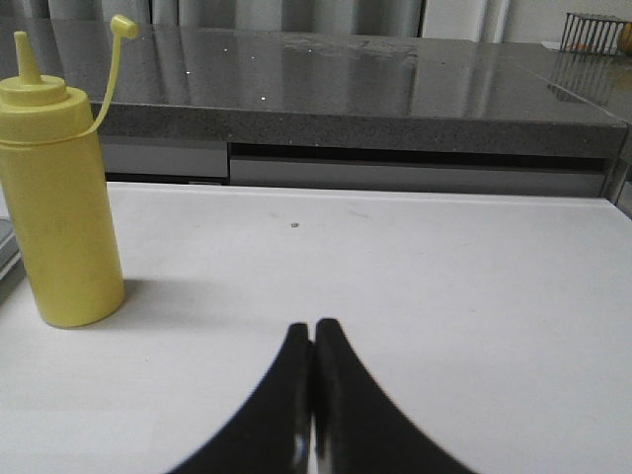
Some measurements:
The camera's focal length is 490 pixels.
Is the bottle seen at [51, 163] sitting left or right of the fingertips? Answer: left
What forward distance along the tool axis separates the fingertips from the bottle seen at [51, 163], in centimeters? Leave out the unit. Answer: 18.9
